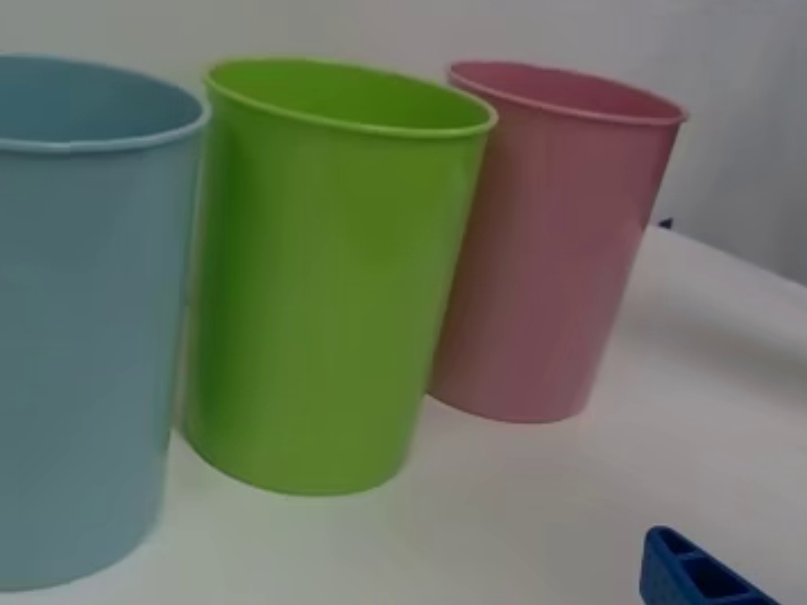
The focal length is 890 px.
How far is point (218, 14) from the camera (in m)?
0.60
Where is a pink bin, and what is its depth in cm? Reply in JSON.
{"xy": [563, 198], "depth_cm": 52.2}
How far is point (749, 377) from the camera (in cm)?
68.4
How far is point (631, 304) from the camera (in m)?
0.79
